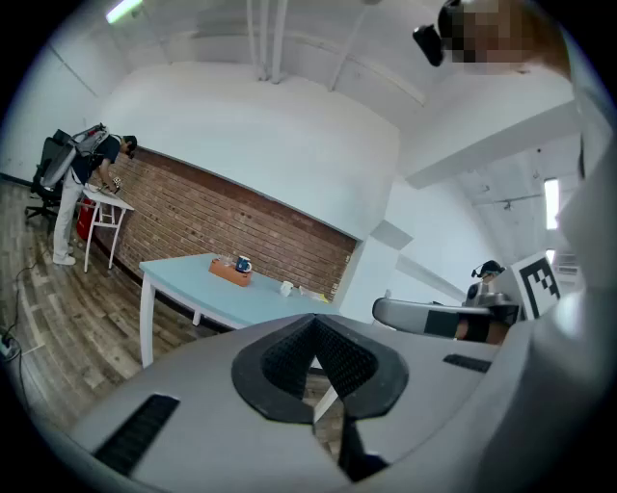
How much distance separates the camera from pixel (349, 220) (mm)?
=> 1292 mm
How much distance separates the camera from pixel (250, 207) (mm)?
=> 1252 mm
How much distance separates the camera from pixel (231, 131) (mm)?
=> 1079 mm
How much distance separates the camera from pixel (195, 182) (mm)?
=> 1136 mm
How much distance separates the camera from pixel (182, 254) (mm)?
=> 1113 mm
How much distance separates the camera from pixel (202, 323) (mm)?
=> 1180 mm
